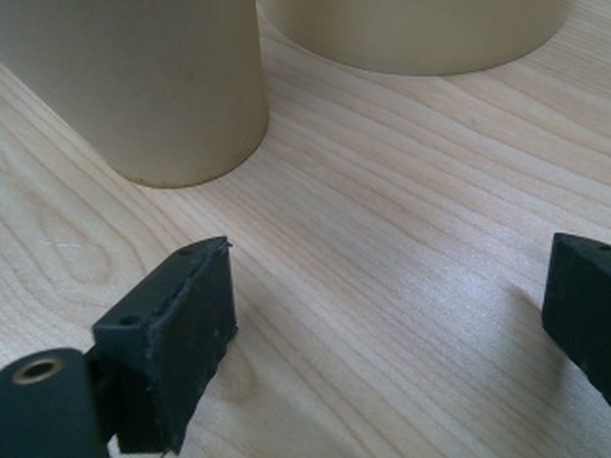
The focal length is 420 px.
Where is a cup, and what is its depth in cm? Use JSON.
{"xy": [407, 37], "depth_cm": 13.4}
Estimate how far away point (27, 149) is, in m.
0.13
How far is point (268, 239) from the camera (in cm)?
11.4
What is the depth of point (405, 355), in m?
0.10
